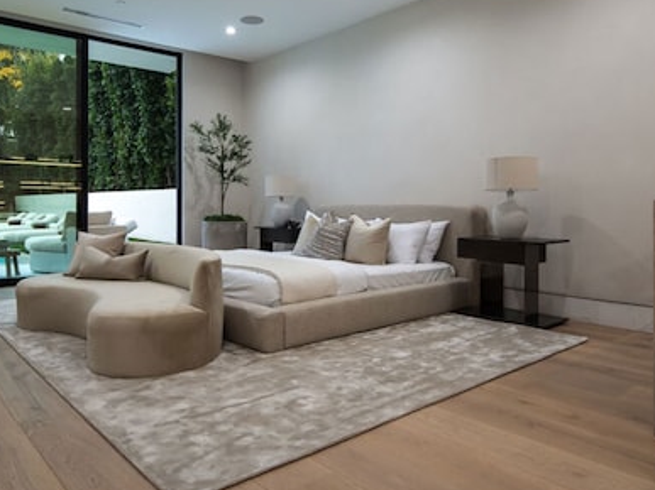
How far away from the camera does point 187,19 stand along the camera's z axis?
5.69 m

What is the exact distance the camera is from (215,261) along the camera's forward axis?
302cm

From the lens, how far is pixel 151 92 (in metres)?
6.78

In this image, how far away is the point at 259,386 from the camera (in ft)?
8.76

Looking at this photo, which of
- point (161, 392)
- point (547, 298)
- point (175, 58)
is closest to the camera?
point (161, 392)

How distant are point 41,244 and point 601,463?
236 inches

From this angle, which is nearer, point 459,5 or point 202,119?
point 459,5

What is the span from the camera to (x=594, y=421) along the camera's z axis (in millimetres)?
2363

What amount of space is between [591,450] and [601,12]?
3.52m

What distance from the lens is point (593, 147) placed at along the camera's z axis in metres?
4.22

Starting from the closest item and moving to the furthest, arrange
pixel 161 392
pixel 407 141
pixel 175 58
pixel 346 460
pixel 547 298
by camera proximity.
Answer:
pixel 346 460
pixel 161 392
pixel 547 298
pixel 407 141
pixel 175 58

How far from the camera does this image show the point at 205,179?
7.16 metres

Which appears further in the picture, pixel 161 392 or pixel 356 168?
pixel 356 168

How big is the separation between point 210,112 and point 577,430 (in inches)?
244

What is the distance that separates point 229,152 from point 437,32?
3.30 meters

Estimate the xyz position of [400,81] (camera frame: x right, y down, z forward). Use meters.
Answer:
(0.77, -1.76, 5.53)

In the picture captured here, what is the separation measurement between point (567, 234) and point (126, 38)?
219 inches

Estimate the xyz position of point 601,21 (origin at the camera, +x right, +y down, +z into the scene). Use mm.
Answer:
(2149, -1771, 4129)

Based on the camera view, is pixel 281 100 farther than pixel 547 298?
Yes

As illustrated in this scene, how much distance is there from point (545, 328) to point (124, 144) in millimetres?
5327

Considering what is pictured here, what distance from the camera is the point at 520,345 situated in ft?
11.6

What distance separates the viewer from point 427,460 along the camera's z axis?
1975 mm

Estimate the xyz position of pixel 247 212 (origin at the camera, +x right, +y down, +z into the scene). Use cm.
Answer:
(-119, -49, 758)
